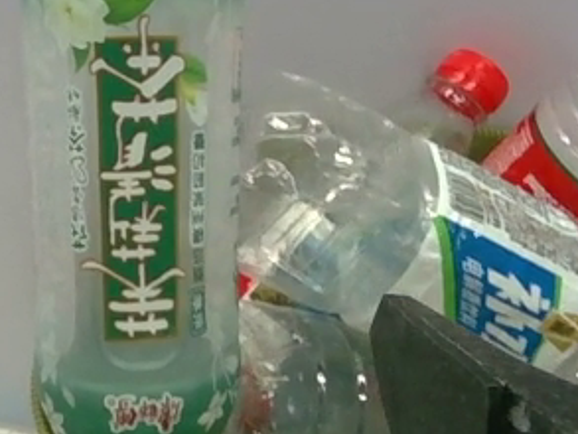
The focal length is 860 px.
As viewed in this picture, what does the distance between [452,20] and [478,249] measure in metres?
0.144

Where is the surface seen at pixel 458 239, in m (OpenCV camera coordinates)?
(0.054, 0.007, 0.291)

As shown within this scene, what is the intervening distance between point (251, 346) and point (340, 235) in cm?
5.0

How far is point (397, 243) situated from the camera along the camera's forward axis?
29.4cm

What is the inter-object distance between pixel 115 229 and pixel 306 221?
10.3cm

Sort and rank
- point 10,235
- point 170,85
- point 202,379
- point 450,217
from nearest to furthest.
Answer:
point 170,85, point 202,379, point 450,217, point 10,235

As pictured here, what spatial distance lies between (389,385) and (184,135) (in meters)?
0.103

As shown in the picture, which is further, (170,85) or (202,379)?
(202,379)

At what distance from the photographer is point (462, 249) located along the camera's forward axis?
0.292 metres

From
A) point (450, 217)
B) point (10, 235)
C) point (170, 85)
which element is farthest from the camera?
point (10, 235)

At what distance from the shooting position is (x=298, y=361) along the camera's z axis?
0.977 feet

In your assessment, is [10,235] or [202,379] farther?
[10,235]

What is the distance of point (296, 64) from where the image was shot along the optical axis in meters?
0.421

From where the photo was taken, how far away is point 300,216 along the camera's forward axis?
31.5 centimetres

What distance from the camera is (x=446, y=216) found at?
29.1 cm

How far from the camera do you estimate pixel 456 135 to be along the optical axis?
39.5cm

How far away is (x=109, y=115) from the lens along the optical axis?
21.6cm

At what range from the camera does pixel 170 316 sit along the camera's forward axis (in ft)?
0.775

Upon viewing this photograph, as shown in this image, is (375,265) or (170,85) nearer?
(170,85)

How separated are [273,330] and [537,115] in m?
0.151

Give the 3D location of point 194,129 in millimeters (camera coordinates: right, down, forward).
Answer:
(-26, -23, 225)

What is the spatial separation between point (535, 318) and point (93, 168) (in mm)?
164

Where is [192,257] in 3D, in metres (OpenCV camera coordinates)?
(-0.027, 0.011, 0.235)
